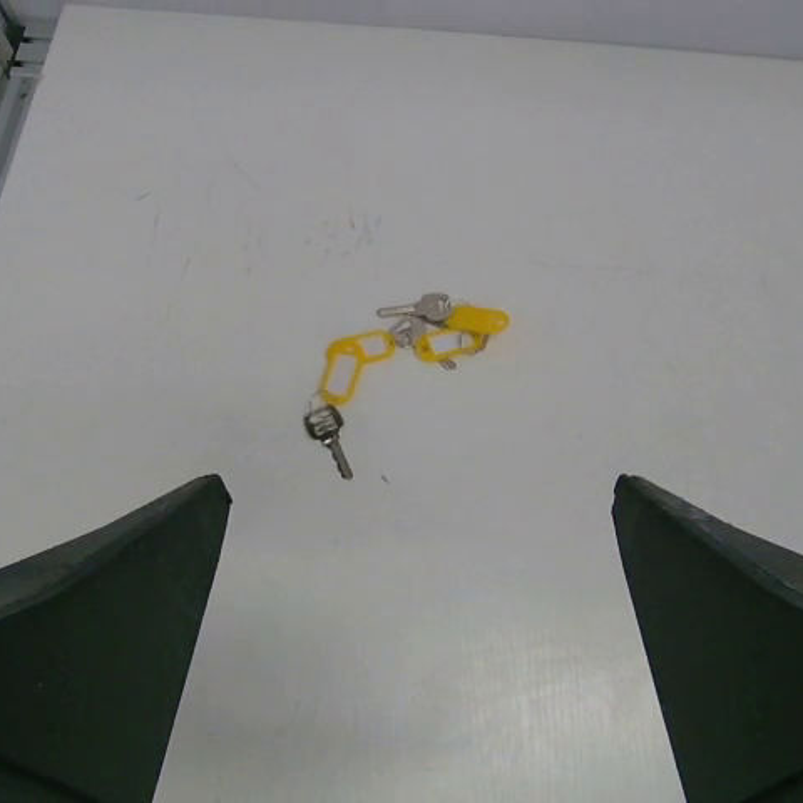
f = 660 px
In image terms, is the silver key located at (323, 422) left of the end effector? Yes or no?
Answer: yes
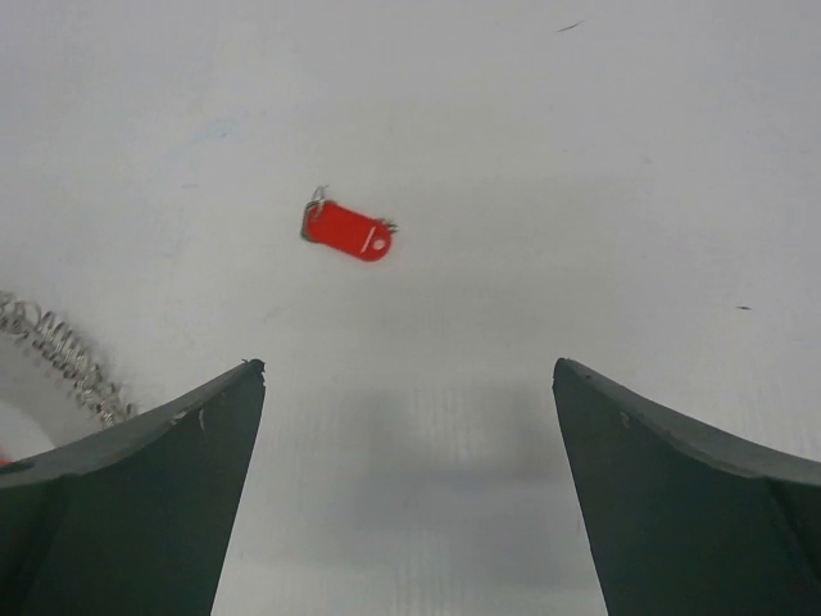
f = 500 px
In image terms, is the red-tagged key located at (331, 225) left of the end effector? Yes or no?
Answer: yes
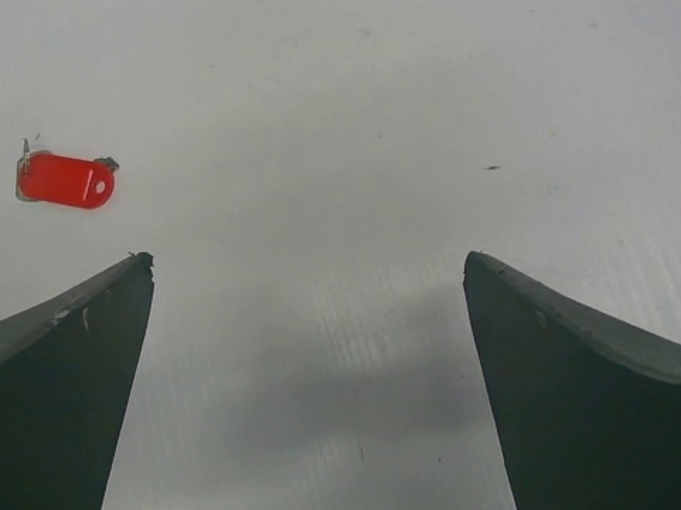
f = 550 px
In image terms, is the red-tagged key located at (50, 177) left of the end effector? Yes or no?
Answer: yes
